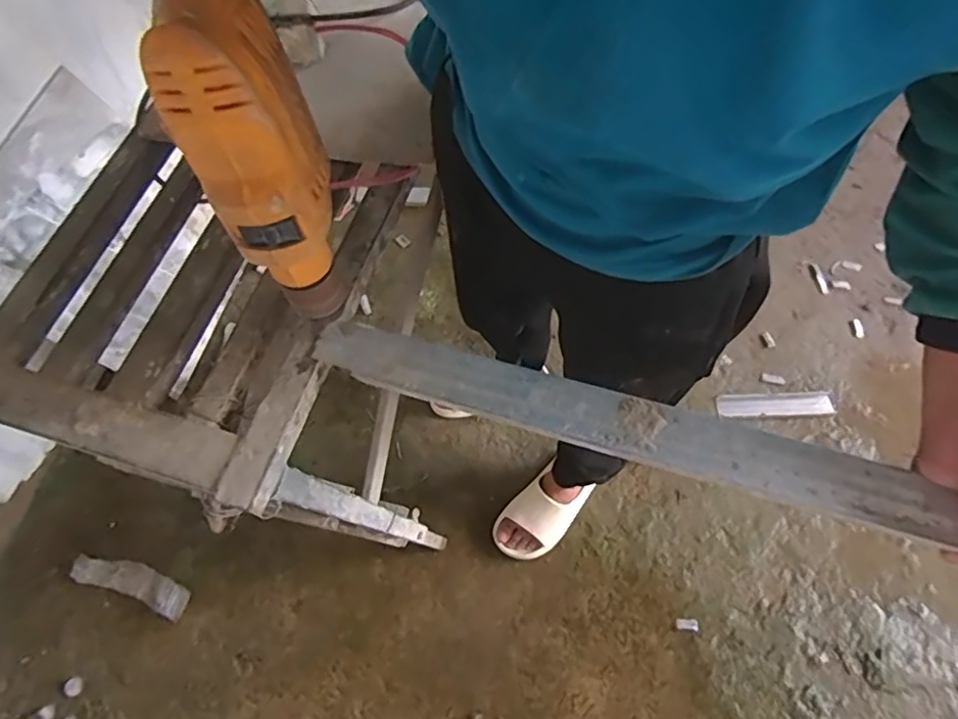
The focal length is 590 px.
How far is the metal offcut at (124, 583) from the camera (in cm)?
118.0
